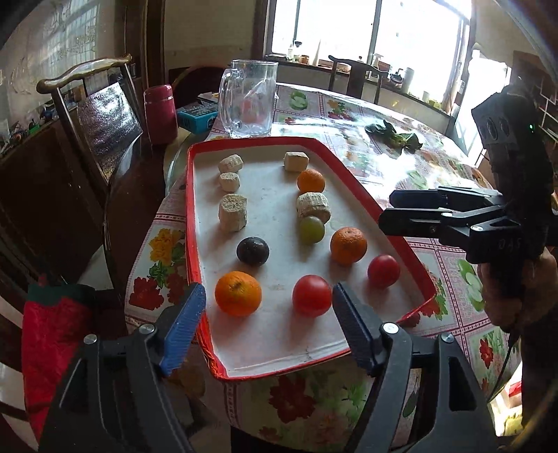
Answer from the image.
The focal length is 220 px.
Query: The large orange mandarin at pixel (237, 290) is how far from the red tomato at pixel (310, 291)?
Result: approx 5.3 cm
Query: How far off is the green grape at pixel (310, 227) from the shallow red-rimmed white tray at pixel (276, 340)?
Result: Straight line: 11.0 cm.
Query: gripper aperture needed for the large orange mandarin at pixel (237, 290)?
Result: I'd estimate 3.5 cm.
